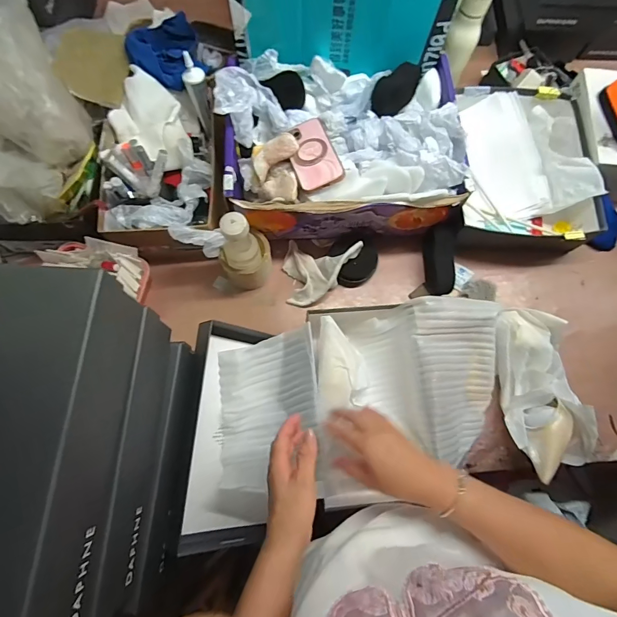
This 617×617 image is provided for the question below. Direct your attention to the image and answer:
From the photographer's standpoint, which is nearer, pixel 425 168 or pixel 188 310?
pixel 425 168

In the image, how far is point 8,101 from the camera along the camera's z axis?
0.564m

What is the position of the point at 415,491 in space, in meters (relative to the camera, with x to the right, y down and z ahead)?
(0.119, 0.203, 0.423)

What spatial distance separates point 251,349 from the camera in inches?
23.41

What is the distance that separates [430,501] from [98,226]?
2.090ft

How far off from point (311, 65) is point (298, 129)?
4.59 inches

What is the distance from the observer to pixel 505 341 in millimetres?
636

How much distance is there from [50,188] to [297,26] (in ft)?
1.624

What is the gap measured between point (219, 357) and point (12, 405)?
0.305 metres

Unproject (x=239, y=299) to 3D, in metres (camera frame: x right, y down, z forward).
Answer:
(-0.131, -0.016, 0.717)

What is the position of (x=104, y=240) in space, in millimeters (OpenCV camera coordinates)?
(-341, -114, 635)

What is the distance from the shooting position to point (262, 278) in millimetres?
710

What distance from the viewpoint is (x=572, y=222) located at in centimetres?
73.8

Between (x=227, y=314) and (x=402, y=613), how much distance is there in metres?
0.535

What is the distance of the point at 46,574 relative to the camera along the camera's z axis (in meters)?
0.267

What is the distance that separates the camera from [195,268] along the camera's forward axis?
2.354 feet

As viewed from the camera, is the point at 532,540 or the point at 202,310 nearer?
the point at 532,540

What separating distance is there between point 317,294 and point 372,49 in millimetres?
439

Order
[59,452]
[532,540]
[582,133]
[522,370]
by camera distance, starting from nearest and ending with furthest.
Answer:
[59,452], [532,540], [522,370], [582,133]

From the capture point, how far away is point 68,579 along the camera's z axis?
29.8cm

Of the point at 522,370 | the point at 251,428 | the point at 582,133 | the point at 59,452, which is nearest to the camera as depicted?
the point at 59,452

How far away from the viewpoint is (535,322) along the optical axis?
0.640 metres

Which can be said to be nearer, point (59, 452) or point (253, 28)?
point (59, 452)
